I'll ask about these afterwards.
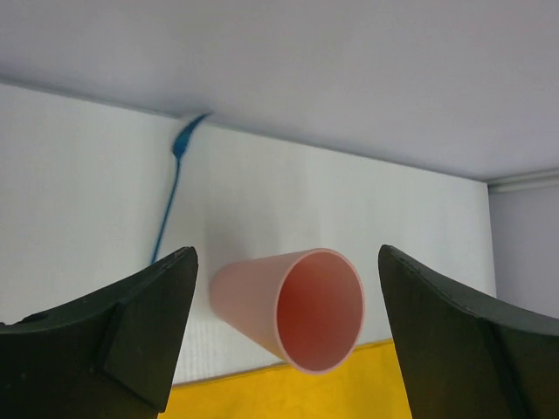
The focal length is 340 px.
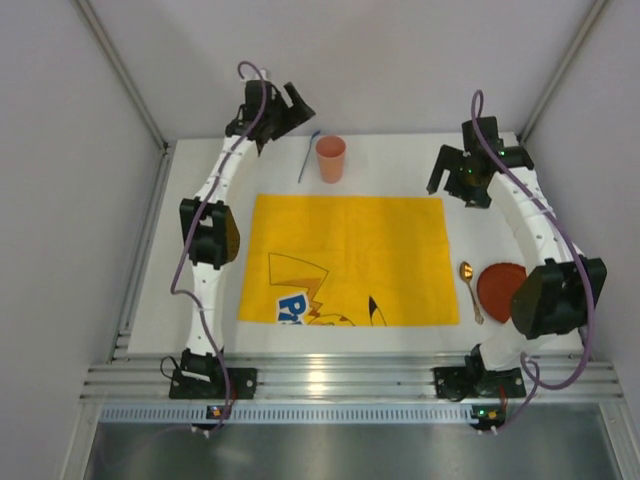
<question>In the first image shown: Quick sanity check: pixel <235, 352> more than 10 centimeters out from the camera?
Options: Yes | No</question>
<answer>Yes</answer>
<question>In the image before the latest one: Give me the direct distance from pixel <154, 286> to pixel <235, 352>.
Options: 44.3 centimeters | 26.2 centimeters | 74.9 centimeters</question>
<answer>26.2 centimeters</answer>
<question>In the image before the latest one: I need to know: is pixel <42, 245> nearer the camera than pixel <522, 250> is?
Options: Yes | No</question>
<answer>Yes</answer>
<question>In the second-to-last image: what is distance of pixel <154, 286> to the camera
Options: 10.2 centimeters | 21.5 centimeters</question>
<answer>10.2 centimeters</answer>
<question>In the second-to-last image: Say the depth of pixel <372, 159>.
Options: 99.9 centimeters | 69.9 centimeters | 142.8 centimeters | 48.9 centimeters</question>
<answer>48.9 centimeters</answer>
